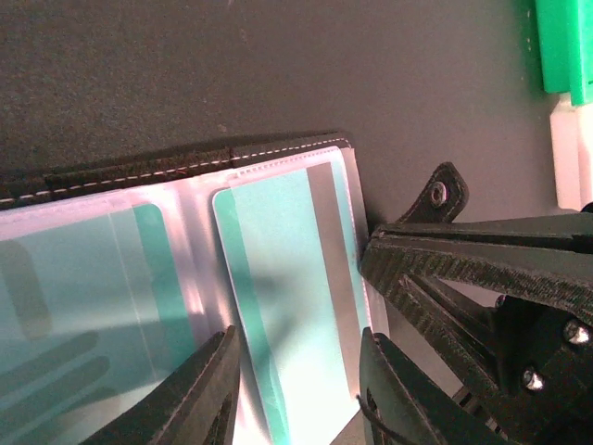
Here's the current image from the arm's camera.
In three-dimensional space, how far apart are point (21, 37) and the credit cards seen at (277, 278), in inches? 3.2 inches
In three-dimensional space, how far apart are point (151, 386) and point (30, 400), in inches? 1.0 inches
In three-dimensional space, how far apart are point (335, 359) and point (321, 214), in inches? 2.1 inches
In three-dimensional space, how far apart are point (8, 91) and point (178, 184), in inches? 1.4 inches
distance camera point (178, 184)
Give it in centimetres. 9.0 centimetres
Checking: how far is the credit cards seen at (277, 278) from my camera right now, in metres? 0.111 metres
